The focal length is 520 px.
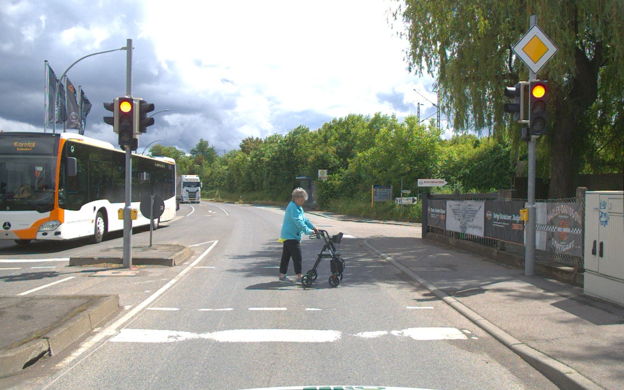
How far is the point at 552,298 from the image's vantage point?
278 inches

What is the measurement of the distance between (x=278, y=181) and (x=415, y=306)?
58.6 meters

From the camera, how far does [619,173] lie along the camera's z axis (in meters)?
19.4

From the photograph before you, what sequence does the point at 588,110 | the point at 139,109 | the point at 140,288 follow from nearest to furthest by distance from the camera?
the point at 140,288 → the point at 139,109 → the point at 588,110

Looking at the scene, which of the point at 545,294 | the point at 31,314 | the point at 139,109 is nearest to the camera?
the point at 31,314

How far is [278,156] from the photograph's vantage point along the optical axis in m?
63.4

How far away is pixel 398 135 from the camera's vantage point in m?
35.3

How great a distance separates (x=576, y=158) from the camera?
66.3 ft

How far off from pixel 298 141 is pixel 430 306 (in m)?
54.5

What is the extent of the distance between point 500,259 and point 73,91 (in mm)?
29081

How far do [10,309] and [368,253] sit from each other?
8.51 m

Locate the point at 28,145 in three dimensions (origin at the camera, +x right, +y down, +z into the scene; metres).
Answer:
(-7.29, -1.12, 13.26)

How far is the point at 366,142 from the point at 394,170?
147 inches

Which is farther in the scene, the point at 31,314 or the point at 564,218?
the point at 564,218

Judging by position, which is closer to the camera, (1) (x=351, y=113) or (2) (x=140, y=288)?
(2) (x=140, y=288)

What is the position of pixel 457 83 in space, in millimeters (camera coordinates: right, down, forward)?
(4471, -3291, 16723)

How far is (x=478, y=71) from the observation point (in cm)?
1948

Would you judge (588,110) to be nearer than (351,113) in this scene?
Yes

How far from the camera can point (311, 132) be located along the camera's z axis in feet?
202

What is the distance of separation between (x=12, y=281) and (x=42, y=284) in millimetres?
700

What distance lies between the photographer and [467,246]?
13269 mm

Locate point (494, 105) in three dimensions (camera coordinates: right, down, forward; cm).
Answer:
(660, -307, 1953)

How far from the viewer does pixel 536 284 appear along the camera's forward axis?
26.6 feet
